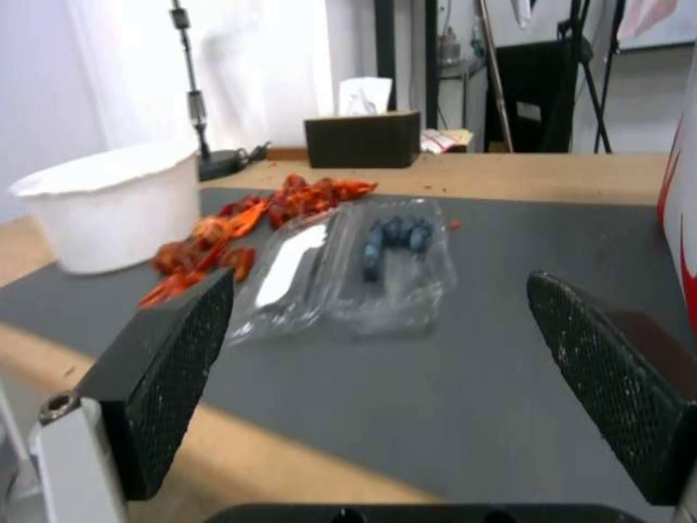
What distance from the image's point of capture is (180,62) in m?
0.96

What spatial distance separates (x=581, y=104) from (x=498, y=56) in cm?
58.1

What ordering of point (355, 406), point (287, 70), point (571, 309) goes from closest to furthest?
point (571, 309)
point (355, 406)
point (287, 70)

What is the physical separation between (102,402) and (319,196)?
18.35 inches

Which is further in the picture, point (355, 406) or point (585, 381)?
point (355, 406)

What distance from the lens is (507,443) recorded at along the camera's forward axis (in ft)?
0.67

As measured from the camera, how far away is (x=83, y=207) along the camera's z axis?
15.93 inches

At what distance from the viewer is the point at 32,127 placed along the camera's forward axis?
3.323ft

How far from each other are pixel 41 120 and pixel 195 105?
1.978 feet

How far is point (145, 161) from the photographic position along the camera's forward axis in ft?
1.91

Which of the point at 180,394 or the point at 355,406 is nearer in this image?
the point at 180,394

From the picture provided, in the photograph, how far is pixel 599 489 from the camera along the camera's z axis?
7.04 inches

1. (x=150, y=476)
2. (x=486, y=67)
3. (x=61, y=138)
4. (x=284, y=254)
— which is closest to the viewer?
(x=150, y=476)

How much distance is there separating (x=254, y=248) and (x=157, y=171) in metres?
0.14

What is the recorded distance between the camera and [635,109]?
91.77 inches

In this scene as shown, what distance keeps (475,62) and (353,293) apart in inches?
75.20

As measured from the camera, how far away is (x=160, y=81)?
1.01 meters

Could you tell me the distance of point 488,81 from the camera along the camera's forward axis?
2.40 meters

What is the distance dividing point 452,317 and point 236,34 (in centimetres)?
82.5

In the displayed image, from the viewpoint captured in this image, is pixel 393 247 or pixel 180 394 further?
pixel 393 247

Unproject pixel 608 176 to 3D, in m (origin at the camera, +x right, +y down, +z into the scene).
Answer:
(0.400, -0.104, 0.545)

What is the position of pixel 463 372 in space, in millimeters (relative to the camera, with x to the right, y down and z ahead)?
(80, 58, 253)

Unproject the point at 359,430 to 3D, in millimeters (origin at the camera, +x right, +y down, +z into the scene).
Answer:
(5, 79, 224)
